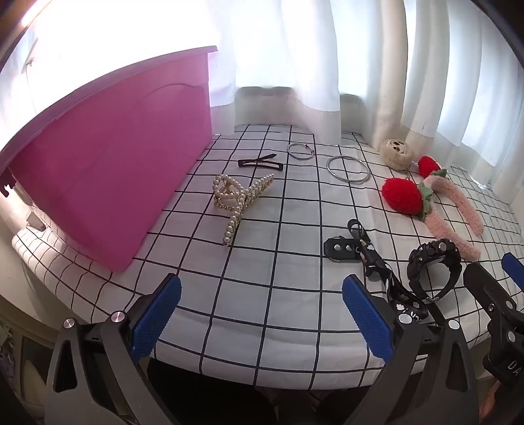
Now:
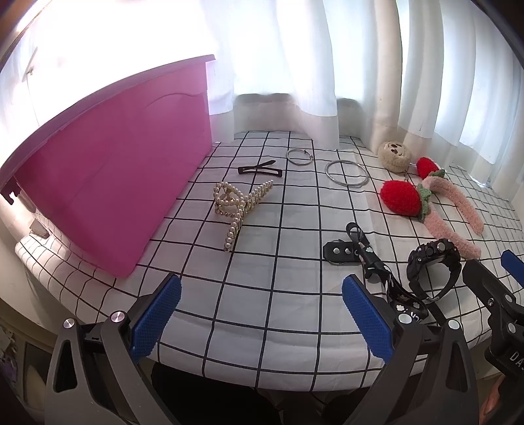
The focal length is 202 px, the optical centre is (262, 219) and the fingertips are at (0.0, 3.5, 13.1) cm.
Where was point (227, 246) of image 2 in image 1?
[226, 240]
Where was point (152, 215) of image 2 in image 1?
[150, 208]
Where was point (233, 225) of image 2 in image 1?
[233, 219]
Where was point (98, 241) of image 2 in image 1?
[93, 232]
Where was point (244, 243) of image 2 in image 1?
[243, 238]
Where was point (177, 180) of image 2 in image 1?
[175, 172]
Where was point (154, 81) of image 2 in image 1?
[155, 71]
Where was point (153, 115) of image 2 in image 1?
[153, 106]
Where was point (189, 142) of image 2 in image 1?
[189, 133]
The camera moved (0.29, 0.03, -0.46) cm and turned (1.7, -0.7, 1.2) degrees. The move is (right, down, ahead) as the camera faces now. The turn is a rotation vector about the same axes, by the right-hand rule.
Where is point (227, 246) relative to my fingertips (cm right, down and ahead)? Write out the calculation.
Same point in image 1: (226, 240)
Lens distortion: small
Without the rotation = (226, 240) rotated by (-1.7, 0.7, -1.2) degrees = (229, 247)
Shift in x = 229 − 227 = 2 px, too small to triangulate
Depth ≈ 20.1 cm
Right of the camera = (x − centre x) × depth ÷ focal length = (227 − 262) × 20.1 ÷ 202 = -3.5 cm
Down from the camera = (y − centre y) × depth ÷ focal length = (246 − 219) × 20.1 ÷ 202 = 2.7 cm
From the fingertips = (right, down, depth) − fingertips = (-3.5, 2.7, 20.1) − (0.0, 3.5, 13.1) = (-3.5, -0.8, 7.0) cm
Between the fingers? no
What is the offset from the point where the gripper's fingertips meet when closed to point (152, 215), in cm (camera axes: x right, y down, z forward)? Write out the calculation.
Same point in image 1: (150, 208)
Lens distortion: too large to triangulate
Depth ≈ 22.6 cm
Right of the camera ≈ -13.7 cm
Down from the camera ≈ -0.4 cm
From the fingertips = (right, down, depth) − fingertips = (-13.7, -0.4, 22.6) − (0.0, 3.5, 13.1) = (-13.7, -3.9, 9.5) cm
Between the fingers? no
